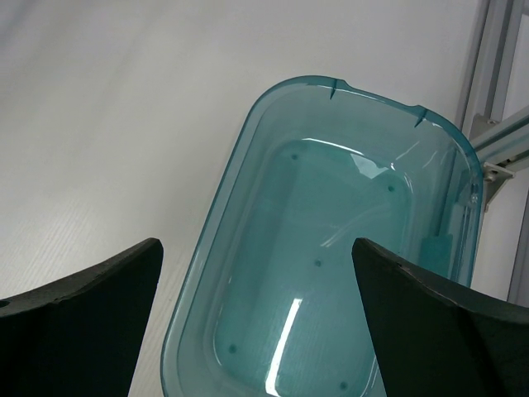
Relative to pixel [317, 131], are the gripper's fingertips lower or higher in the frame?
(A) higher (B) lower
B

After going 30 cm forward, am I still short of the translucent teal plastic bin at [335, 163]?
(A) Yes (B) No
B

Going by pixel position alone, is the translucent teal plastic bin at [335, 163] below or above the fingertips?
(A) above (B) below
A

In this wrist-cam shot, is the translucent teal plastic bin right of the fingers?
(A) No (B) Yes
B

